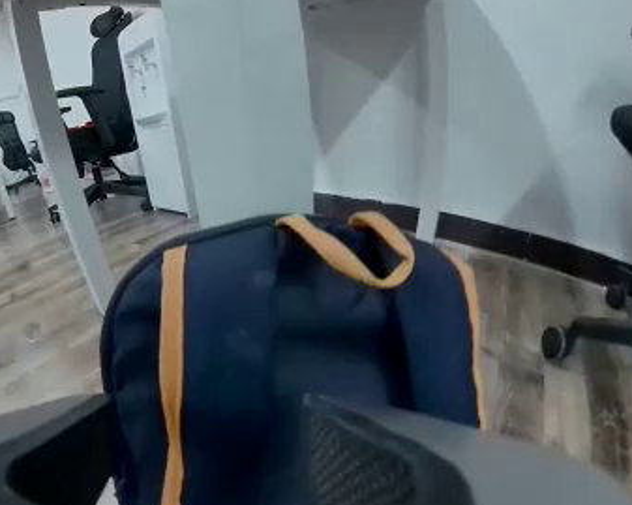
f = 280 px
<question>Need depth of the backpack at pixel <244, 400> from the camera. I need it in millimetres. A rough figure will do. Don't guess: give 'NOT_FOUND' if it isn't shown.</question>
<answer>Looking through the camera, the backpack at pixel <244, 400> is about 110mm away.</answer>
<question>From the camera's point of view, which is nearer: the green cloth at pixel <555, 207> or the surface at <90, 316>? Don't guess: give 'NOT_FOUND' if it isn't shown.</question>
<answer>NOT_FOUND</answer>
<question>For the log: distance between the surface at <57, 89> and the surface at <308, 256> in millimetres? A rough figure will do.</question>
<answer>The straight-line distance between the surface at <57, 89> and the surface at <308, 256> is 3490mm.</answer>
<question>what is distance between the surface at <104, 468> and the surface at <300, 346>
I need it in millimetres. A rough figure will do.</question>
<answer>The vector from the surface at <104, 468> to the surface at <300, 346> has a length of 96mm.</answer>
